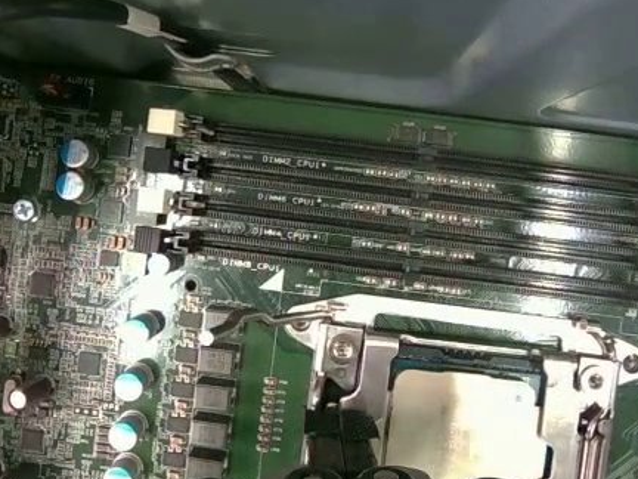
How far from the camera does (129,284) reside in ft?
0.550

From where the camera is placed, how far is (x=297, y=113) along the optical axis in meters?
0.164

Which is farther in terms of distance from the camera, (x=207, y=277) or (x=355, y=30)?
(x=207, y=277)

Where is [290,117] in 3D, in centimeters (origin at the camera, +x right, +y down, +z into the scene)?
(-0.8, -3.4, 16.4)

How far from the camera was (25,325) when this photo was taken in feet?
0.552

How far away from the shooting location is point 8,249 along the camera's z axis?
0.548 ft

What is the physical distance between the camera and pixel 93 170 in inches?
6.55

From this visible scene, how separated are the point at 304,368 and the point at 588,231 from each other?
3.49 inches

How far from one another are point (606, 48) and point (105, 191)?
0.429 feet

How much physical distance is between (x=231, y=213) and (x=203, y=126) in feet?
0.083

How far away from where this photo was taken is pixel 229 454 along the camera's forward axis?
17.1 centimetres

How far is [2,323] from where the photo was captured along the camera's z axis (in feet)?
0.543

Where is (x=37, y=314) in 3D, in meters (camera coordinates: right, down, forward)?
(-0.082, 0.022, 0.168)

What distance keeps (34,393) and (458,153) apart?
136mm

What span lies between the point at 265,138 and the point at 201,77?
0.024m

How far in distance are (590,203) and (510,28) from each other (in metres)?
0.080

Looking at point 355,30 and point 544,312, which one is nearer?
point 355,30

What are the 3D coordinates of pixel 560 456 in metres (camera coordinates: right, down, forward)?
(0.066, 0.059, 0.164)

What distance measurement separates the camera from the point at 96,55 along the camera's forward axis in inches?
5.75

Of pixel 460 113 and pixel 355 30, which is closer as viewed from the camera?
pixel 355 30

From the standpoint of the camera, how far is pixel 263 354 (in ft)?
0.554
